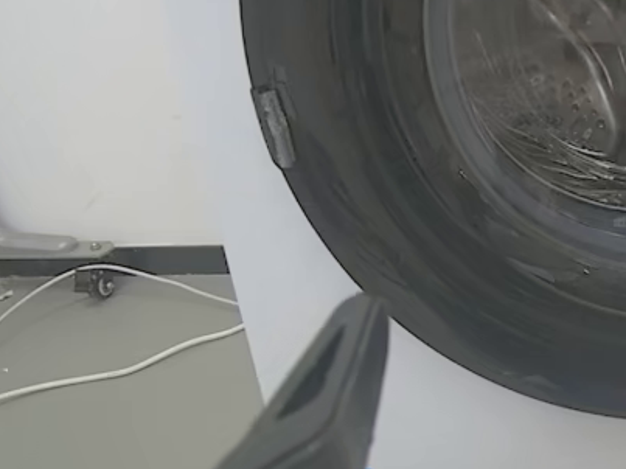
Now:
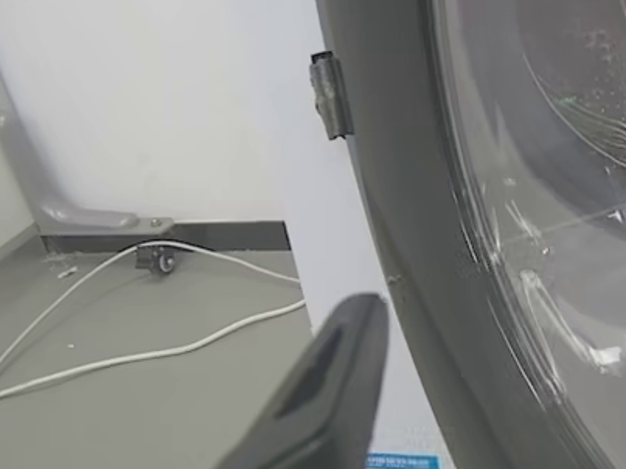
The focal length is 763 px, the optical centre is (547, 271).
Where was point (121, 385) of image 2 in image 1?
[57, 409]
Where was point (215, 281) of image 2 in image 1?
[154, 305]
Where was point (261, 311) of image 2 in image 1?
[201, 334]
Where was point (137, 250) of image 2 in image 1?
[75, 274]
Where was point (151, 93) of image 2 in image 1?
[93, 118]
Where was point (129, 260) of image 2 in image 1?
[67, 283]
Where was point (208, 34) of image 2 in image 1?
[153, 60]
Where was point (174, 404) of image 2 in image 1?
[111, 427]
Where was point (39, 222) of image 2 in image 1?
out of view
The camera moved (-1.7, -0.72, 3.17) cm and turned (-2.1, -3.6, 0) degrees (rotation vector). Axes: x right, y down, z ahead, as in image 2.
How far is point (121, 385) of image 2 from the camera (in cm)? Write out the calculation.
Match in image 1: (57, 409)
Lens distortion: small
With the camera's turn undone = (57, 409) rotated by (2.1, 3.6, 0) degrees = (125, 376)
Parallax in y = 376 - 385 = -9 px, too small to triangulate
Estimated depth ≈ 95.2 cm
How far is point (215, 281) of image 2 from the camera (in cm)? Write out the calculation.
Match in image 1: (154, 305)
Lens distortion: small
With the camera's turn undone = (154, 305) rotated by (2.1, 3.6, 0) degrees = (213, 276)
Parallax in y = 276 - 281 = -5 px, too small to triangulate
Estimated depth ≈ 114.9 cm
